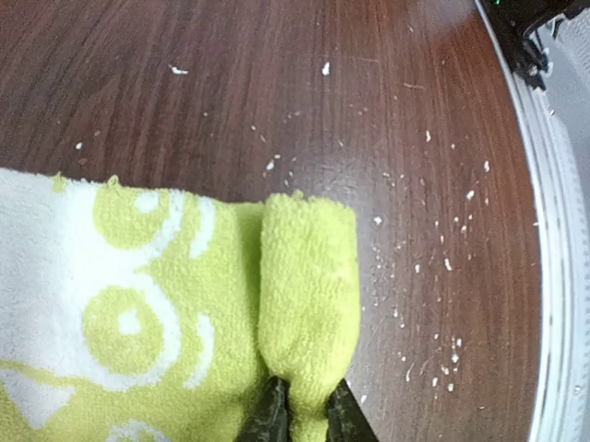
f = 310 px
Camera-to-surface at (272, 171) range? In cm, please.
11.4 cm
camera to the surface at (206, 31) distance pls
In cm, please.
11.5 cm
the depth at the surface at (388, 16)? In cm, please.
16.8 cm
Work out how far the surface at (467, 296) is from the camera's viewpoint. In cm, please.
14.2 cm
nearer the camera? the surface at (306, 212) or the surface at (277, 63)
The surface at (306, 212)
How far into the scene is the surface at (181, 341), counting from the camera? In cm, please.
8.0 cm
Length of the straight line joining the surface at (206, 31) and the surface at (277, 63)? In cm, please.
3.7 cm
